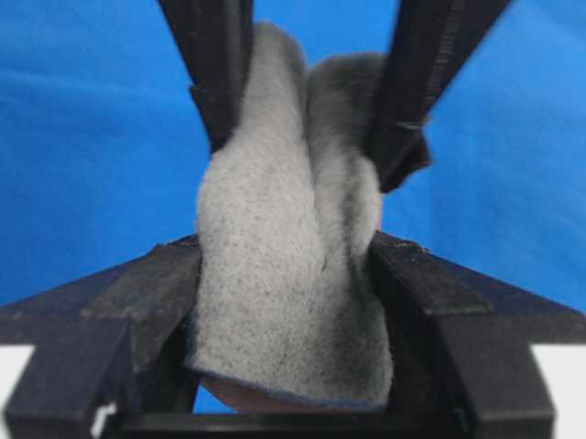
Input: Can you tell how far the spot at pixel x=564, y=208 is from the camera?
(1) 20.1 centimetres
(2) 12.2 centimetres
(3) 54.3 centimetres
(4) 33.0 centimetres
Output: 4
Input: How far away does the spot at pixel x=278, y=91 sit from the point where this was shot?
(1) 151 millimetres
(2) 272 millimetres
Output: 1
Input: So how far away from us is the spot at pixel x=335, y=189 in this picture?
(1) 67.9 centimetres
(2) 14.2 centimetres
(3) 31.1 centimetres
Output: 2
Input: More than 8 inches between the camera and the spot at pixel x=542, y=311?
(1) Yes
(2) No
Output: 2
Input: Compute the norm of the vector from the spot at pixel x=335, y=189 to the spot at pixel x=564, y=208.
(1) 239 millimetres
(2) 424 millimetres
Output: 1
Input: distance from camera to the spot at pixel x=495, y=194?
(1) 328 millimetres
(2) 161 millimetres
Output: 1
